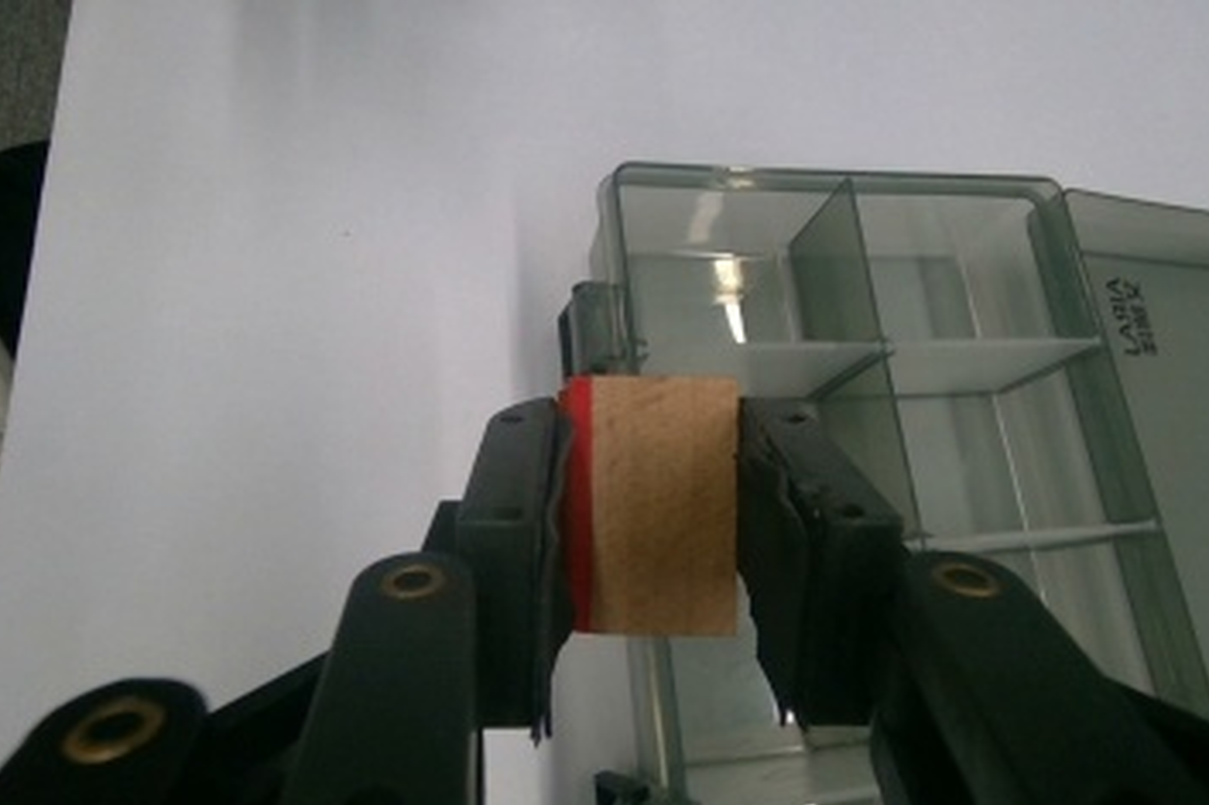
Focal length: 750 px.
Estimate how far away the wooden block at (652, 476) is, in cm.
8.6
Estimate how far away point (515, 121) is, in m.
0.230
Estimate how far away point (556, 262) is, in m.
0.219
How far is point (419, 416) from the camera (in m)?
0.199
